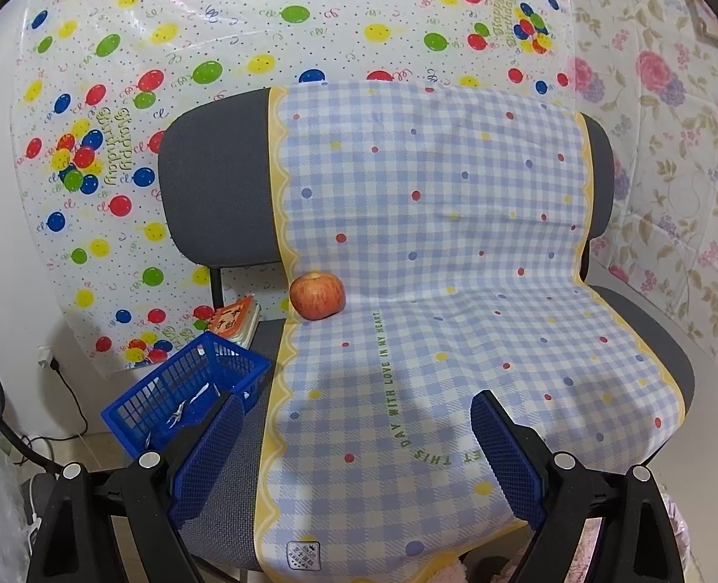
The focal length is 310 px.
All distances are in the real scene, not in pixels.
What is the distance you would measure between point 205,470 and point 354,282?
0.433 m

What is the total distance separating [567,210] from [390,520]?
564 millimetres

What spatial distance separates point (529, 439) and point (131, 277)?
0.689 m

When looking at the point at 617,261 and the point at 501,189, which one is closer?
the point at 501,189

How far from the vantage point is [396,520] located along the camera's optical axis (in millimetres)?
203

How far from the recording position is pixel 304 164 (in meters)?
0.412

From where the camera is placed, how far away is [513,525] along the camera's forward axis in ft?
0.663

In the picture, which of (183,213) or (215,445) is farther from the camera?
(183,213)

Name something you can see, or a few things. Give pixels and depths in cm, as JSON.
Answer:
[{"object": "chair", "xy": [216, 195], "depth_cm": 41.1}, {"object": "red apple", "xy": [316, 295], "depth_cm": 43.8}, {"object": "blue checked cloth", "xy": [428, 321], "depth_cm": 42.9}, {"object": "blue plastic basket", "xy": [185, 386], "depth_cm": 31.2}]

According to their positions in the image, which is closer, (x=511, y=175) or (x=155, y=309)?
(x=511, y=175)

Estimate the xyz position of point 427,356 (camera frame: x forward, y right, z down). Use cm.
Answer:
(36.2, 8.3, 7.7)

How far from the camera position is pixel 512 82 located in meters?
0.530

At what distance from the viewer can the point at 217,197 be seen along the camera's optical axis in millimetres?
412

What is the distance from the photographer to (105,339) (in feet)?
1.815

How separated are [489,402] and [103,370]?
0.841m

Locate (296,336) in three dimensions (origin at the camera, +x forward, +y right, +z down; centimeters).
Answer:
(43.2, -8.9, 6.4)

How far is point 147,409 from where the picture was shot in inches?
10.41

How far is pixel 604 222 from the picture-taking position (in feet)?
1.577
